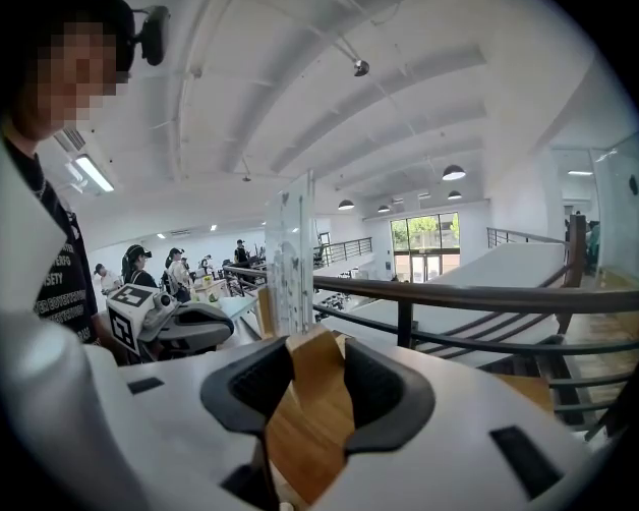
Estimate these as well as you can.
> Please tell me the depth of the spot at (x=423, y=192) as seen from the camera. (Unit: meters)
The spot at (x=423, y=192) sits about 4.915m away.
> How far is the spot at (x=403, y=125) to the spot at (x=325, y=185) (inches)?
roughly 131.2in
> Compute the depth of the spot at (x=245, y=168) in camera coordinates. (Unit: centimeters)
I'd estimate 363.3cm.
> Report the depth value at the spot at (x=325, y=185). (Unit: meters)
5.522m or so.
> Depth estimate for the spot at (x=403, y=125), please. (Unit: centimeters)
About 271.4cm from the camera.
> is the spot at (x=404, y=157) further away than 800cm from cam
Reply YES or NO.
NO.
